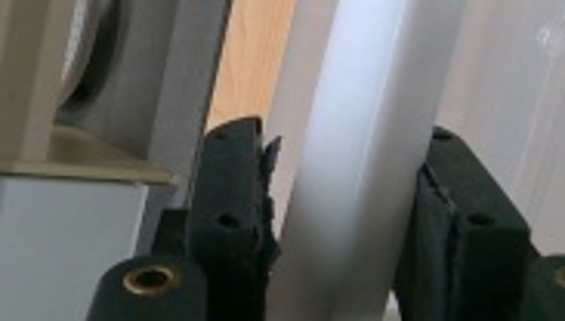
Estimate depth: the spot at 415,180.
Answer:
about 3.7 inches
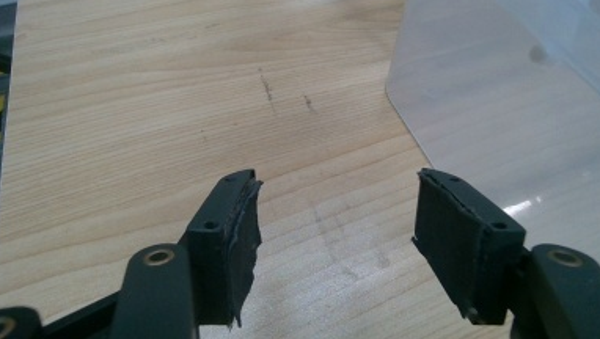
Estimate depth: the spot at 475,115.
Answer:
about 5.5 inches
